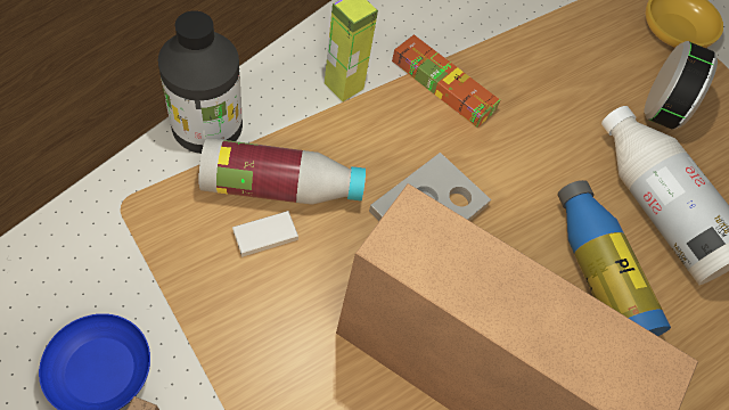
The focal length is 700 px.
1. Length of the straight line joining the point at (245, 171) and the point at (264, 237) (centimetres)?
6.0
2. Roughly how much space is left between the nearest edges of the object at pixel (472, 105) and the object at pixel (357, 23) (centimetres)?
4.9
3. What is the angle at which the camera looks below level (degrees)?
60
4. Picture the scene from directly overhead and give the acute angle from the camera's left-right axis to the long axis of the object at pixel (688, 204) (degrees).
64
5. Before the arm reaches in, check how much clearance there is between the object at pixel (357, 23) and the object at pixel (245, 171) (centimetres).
8.6
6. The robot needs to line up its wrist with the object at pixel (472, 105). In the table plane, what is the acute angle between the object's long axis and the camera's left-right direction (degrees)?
43
